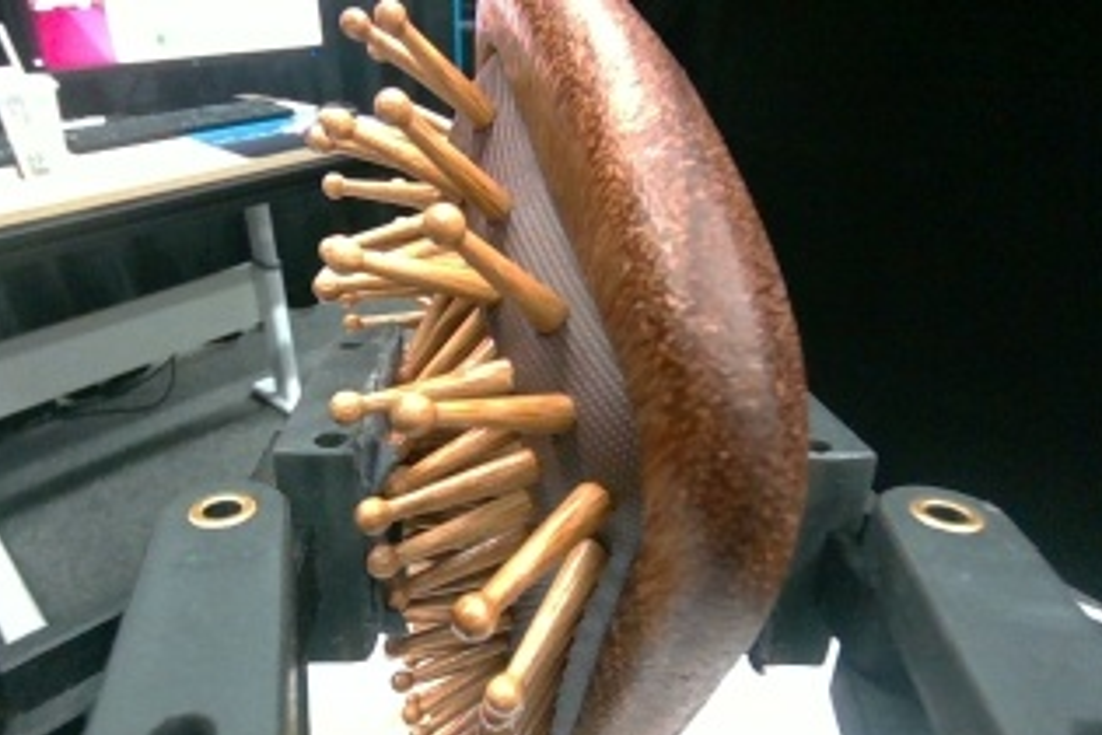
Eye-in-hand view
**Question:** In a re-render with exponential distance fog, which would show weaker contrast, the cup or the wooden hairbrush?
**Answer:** the cup

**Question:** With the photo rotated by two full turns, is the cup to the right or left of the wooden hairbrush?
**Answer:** left

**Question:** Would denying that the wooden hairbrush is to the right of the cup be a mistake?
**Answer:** yes

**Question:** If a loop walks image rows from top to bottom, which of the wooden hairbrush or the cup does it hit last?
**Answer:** the wooden hairbrush

